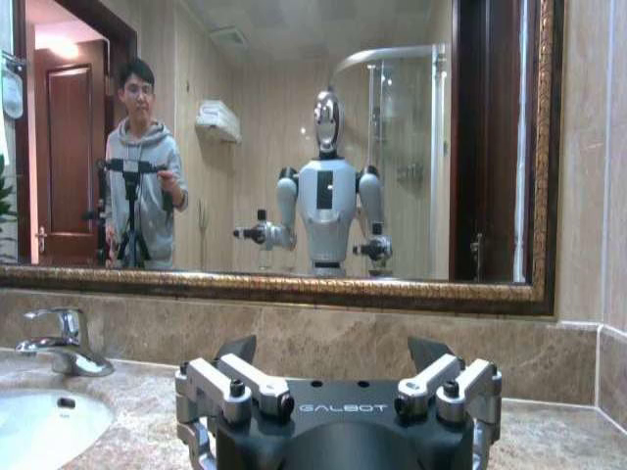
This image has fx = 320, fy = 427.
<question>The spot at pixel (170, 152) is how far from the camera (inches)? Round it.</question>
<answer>It's about 71in away.</answer>
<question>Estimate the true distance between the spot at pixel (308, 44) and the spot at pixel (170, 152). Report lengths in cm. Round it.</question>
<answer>Estimated: 163cm.</answer>
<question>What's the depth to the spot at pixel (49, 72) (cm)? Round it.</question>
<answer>Close to 223cm.</answer>
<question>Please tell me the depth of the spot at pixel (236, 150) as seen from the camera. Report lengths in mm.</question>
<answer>About 3197mm from the camera.</answer>
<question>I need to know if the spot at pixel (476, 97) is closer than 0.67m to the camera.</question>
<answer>Nope.</answer>
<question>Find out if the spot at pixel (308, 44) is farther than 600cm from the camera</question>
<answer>Nope.</answer>
